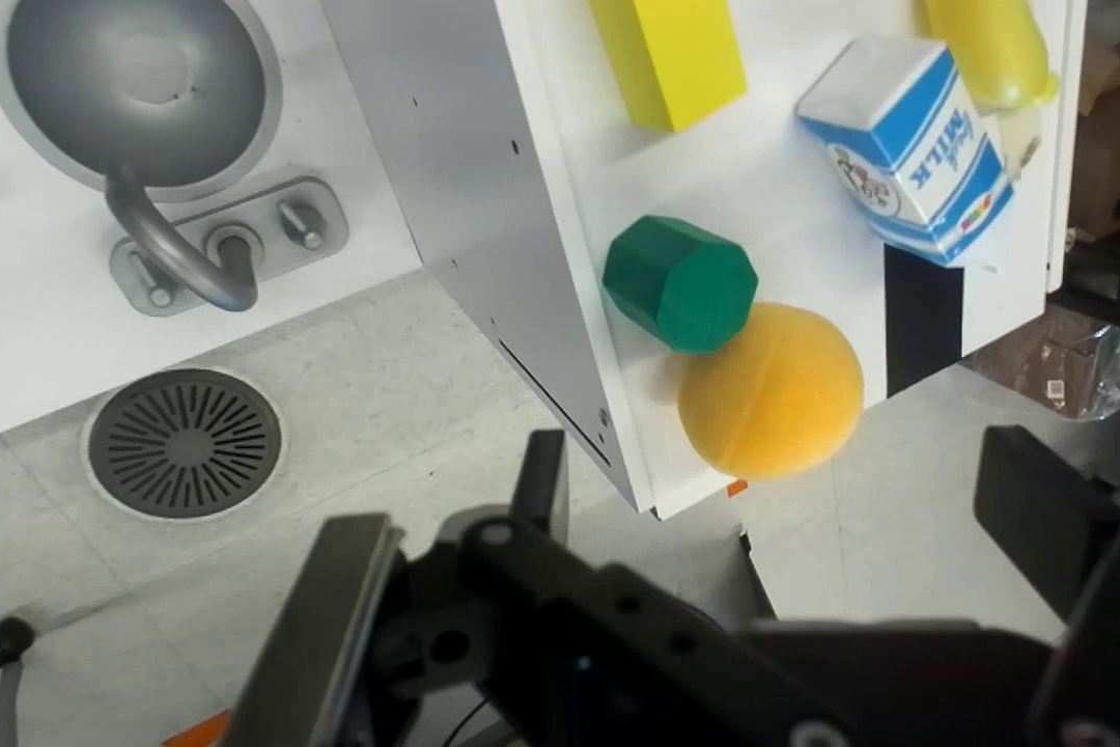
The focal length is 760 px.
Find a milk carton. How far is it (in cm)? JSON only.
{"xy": [886, 107], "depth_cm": 24.9}
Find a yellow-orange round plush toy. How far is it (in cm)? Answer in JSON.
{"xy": [771, 390], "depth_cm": 26.5}
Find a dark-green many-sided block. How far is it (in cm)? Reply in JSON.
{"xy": [678, 273], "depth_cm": 23.7}
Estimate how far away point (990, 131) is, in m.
0.334
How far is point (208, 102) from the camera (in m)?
0.533
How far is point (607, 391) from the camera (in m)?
0.287
